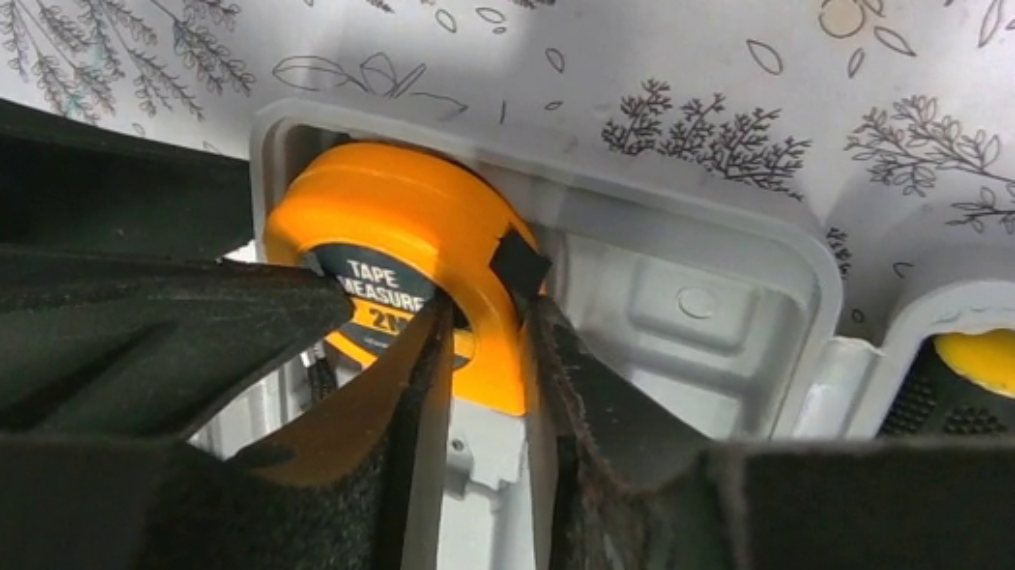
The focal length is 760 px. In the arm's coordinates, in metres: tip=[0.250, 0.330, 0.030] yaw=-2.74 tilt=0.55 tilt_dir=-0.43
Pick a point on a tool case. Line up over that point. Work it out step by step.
Tool case: at (675, 308)
Where the gripper would land: (488, 309)
Offset right in the picture ≈ 0.033 m
Offset up in the picture ≈ -0.007 m
Picture right, in the arm's axes = (cos(yaw), sin(yaw)) = (cos(-2.74), sin(-2.74)) = (-0.920, -0.391)
Picture up, in the arm's axes = (-sin(yaw), cos(yaw)) = (0.391, -0.920)
Move = offset right × picture right + offset up × picture up = 0.033 × (-0.920, -0.391) + (-0.007) × (0.391, -0.920) = (-0.033, -0.006) m
Target = tip + move = (0.250, 0.330) + (-0.033, -0.006) = (0.217, 0.324) m
Distance to move = √((-0.033)² + (-0.006)²) = 0.034 m
Lined up already (within 0.02 m)? 0.034 ≥ 0.02, so no
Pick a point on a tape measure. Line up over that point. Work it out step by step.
Tape measure: at (973, 385)
Where the gripper would land: (488, 309)
Offset right in the picture ≈ 0.084 m
Offset up in the picture ≈ 0.003 m
Picture right, in the arm's axes = (cos(yaw), sin(yaw)) = (cos(-2.74), sin(-2.74)) = (-0.920, -0.391)
Picture up, in the arm's axes = (-sin(yaw), cos(yaw)) = (0.391, -0.920)
Move = offset right × picture right + offset up × picture up = 0.084 × (-0.920, -0.391) + 0.003 × (0.391, -0.920) = (-0.076, -0.036) m
Target = tip + move = (0.250, 0.330) + (-0.076, -0.036) = (0.174, 0.294) m
Distance to move = √((-0.076)² + (-0.036)²) = 0.084 m
Lined up already (within 0.02 m)? 0.084 ≥ 0.02, so no
